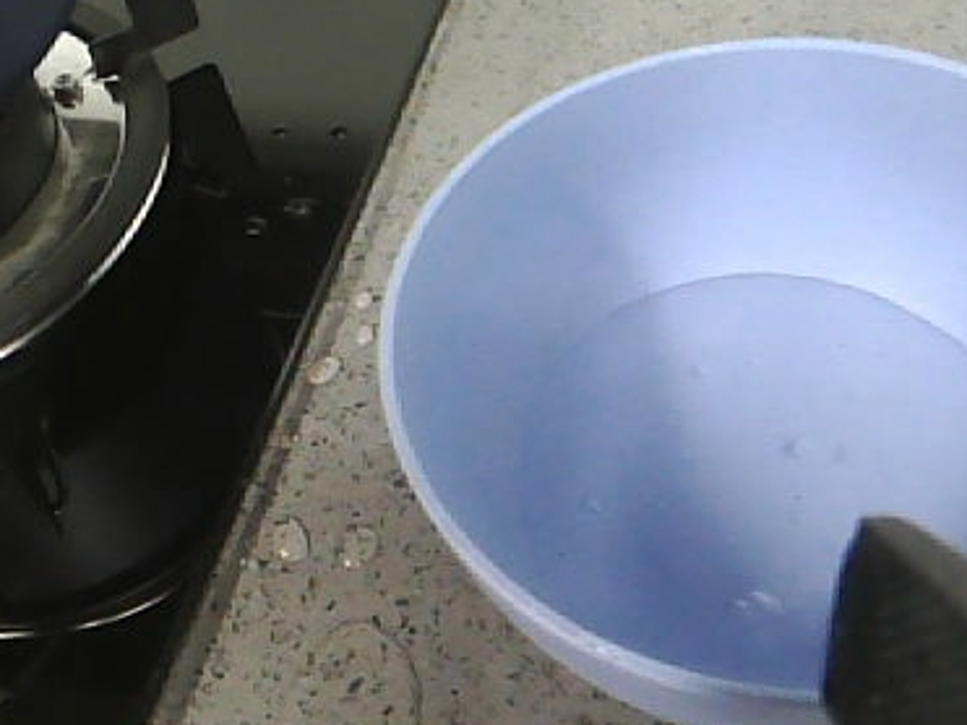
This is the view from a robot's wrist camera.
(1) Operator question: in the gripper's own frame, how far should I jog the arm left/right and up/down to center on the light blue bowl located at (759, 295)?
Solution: 8.3 cm right and 4.0 cm down
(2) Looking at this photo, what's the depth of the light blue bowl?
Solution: about 30.4 cm
